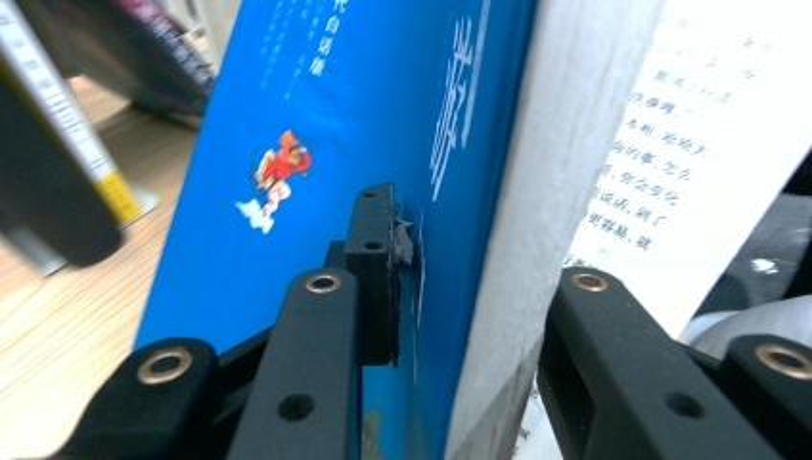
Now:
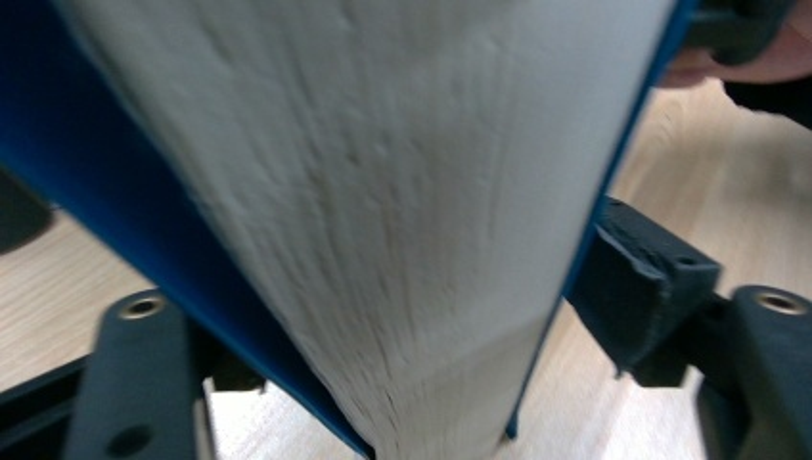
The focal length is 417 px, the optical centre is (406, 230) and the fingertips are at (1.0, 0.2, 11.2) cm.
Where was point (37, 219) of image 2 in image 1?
[112, 239]
